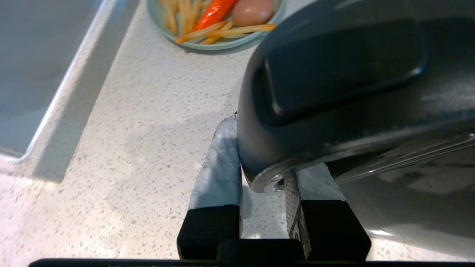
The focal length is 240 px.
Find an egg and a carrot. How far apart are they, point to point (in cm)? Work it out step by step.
Egg: at (253, 11), depth ≈ 31.3 cm
Carrot: at (215, 17), depth ≈ 32.3 cm
Gap in the image plane ≈ 5.0 cm
Depth gap = 32.3 - 31.3 = 1.0 cm
Total distance = sqrt(gap in the image plane^2 + depth gap^2) = sqrt(5.0^2 + 1.0^2) = 5.1 cm
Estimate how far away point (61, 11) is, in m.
0.327
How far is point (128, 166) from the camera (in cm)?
28.2
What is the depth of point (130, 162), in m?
0.284
